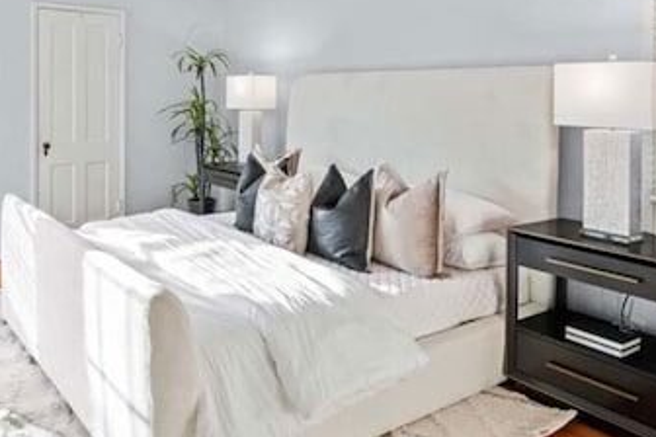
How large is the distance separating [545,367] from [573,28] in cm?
165

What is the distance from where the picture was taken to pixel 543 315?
133 inches

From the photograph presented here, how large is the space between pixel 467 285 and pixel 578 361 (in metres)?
0.53

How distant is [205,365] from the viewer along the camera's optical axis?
205 centimetres

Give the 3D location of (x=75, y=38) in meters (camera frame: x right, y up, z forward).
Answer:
(-2.11, 1.51, 5.15)

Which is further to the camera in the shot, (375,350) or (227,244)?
(227,244)

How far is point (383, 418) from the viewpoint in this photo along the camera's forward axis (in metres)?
2.69

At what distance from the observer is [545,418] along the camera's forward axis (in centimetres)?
297

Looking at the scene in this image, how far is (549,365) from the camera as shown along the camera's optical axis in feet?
9.99

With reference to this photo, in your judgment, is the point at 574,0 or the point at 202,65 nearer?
the point at 574,0

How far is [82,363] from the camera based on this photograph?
245 centimetres

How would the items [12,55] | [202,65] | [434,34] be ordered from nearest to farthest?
[434,34] → [12,55] → [202,65]

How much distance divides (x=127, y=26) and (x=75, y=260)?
358 cm

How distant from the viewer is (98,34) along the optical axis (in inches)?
208

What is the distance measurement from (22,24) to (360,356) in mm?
4009

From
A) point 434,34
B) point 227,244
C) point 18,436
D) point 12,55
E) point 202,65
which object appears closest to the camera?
point 18,436

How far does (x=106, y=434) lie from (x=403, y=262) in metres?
1.47

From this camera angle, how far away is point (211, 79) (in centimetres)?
598

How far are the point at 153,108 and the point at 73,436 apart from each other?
3701mm

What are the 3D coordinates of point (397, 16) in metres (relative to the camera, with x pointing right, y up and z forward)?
(0.44, 1.32, 4.27)

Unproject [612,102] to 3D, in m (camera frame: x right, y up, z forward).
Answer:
(1.14, 0.48, 2.80)

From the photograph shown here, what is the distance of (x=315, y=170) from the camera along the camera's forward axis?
450 centimetres
